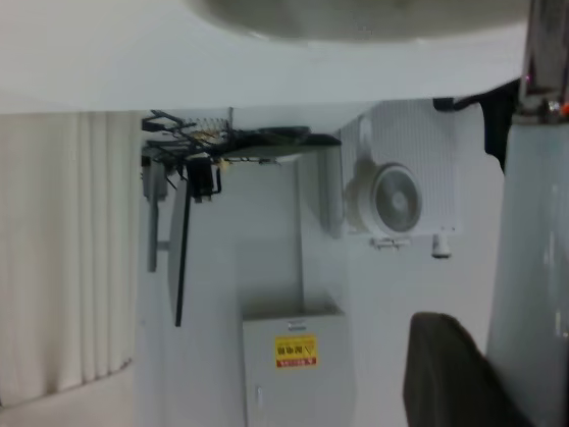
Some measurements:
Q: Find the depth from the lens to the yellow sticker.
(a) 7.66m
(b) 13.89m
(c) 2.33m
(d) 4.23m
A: c
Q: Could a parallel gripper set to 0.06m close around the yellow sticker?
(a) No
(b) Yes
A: a
